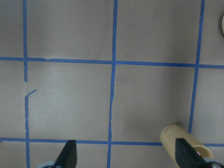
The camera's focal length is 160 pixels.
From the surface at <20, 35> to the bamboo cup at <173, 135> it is 0.496 meters.
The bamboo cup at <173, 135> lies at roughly 0.431 meters from the camera.
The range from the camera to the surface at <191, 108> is 0.478 meters.
